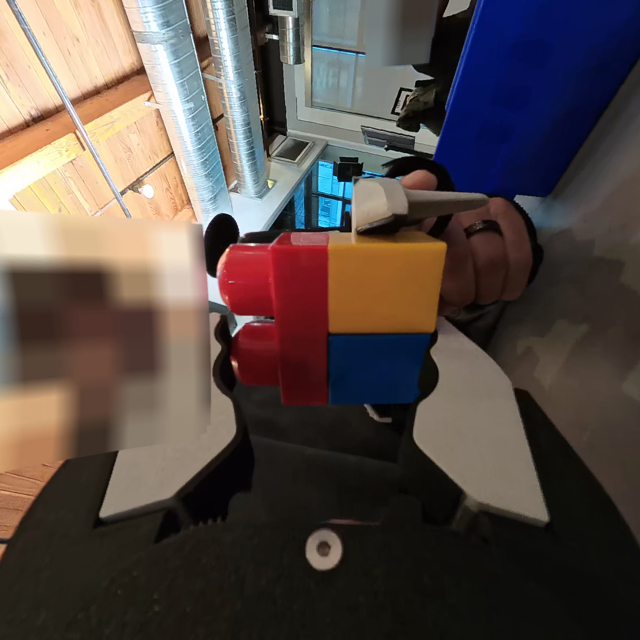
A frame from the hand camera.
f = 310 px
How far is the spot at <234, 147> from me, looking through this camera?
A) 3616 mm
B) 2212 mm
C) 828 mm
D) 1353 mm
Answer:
A) 3616 mm
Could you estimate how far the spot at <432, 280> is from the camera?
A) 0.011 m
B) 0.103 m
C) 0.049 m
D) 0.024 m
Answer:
B) 0.103 m
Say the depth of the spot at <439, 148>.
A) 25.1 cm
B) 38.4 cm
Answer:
A) 25.1 cm
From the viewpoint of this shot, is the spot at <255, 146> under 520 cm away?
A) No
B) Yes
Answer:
B) Yes
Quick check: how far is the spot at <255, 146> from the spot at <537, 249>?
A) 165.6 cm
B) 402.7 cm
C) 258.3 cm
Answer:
B) 402.7 cm
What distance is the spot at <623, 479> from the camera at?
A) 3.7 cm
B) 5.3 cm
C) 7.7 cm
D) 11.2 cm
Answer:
D) 11.2 cm
